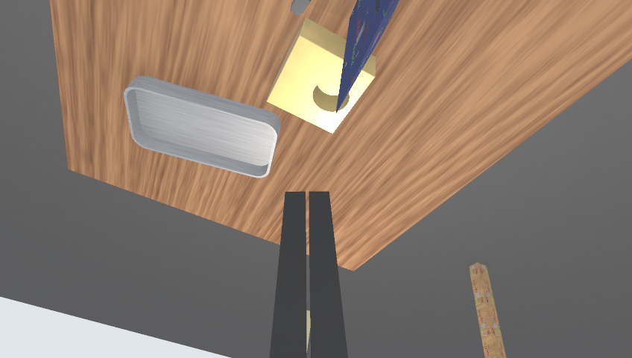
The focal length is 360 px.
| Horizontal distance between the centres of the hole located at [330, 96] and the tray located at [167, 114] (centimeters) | 19.3 |
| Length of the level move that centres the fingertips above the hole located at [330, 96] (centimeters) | 12.6 |
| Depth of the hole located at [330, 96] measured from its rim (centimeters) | 3.1 |
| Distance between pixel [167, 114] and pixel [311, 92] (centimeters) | 22.0 |
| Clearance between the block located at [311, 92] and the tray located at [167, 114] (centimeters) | 4.3 |
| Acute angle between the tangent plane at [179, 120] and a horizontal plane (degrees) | 0 |
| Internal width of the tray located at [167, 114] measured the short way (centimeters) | 10.0 |
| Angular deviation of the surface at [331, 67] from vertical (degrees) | 90 |
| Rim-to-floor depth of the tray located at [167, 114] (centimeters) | 2.1 |
